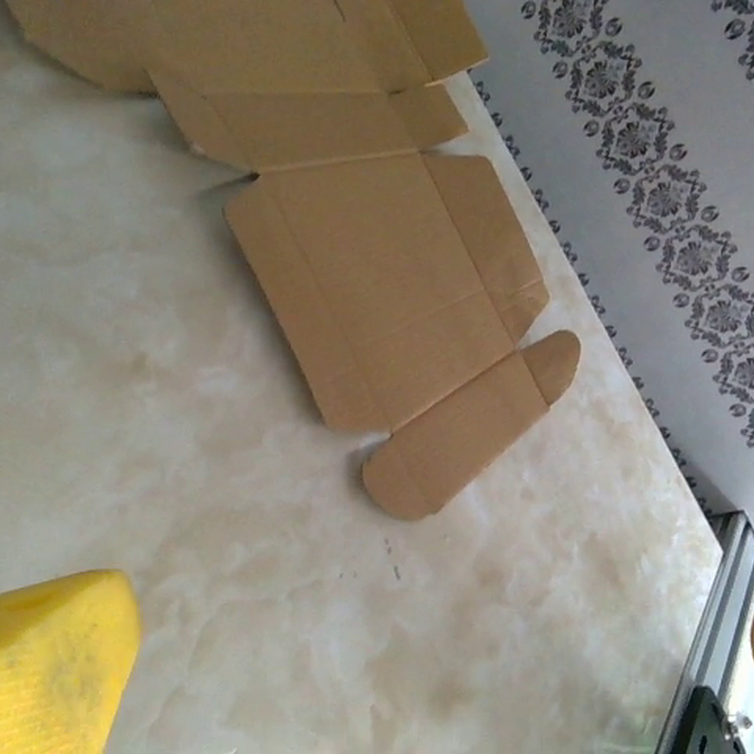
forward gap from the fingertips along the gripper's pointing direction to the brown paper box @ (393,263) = 0.29 m
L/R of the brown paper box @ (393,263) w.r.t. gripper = left
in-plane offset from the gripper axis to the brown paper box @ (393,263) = left by 0.03 m / down by 0.03 m
